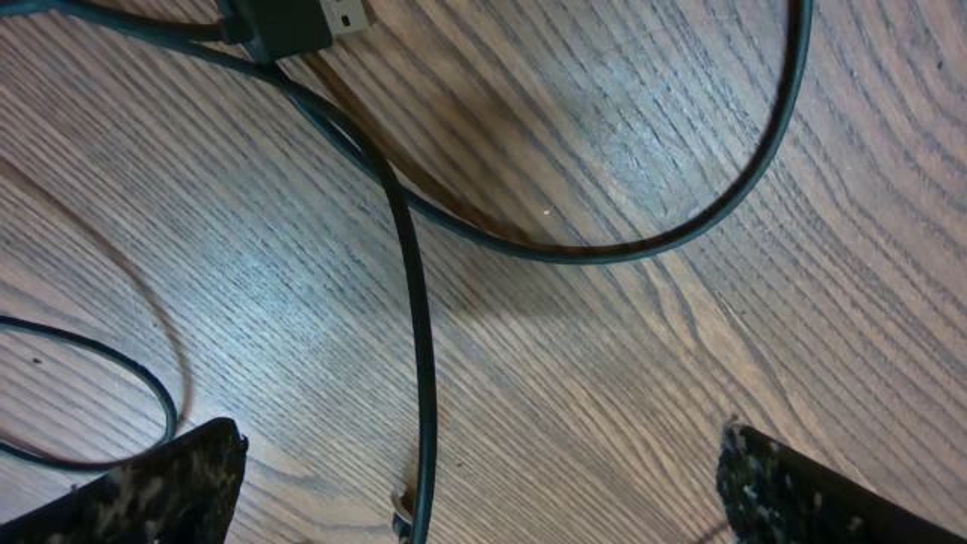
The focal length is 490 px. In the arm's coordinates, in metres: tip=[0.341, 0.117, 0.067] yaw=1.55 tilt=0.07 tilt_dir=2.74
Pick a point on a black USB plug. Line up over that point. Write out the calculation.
Black USB plug: pixel (293, 27)
Going straight down, the gripper lands at: (477, 288)
Offset right in the picture ≈ -0.044 m
Offset up in the picture ≈ 0.076 m
Picture right, in the arm's axes = (cos(yaw), sin(yaw)) = (cos(1.55), sin(1.55)) = (0.021, 1.000)
Picture up, in the arm's axes = (-sin(yaw), cos(yaw)) = (-1.000, 0.021)
Move = offset right · picture right + offset up · picture up = -0.044 · (0.021, 1.000) + 0.076 · (-1.000, 0.021) = (-0.077, -0.042) m
Goal = tip + move = (0.341, 0.117) + (-0.077, -0.042) = (0.264, 0.075) m
Distance to move = √((-0.077)² + (-0.042)²) = 0.088 m
Lined up before the move (within 0.02 m)? 0.088 ≥ 0.02, so no
